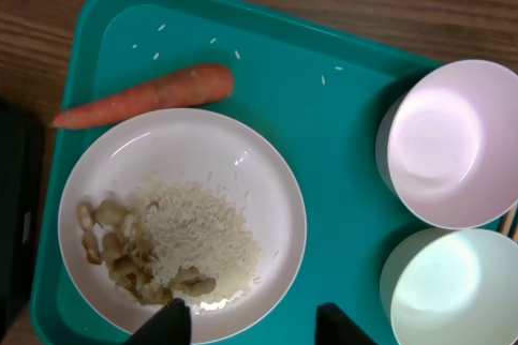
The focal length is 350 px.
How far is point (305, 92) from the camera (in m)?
0.274
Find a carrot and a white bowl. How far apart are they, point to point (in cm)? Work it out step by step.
Carrot: at (196, 86), depth ≈ 23.9 cm
White bowl: at (173, 145), depth ≈ 26.4 cm
Difference in the image plane ≈ 4.3 cm
Depth difference = 26.4 − 23.9 = 2.5 cm
Straight-line distance = √(difference in the image plane² + depth difference²) = √(4.3² + 2.5²) = 5.0 cm
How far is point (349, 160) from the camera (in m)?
0.287
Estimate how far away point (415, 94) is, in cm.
27.1
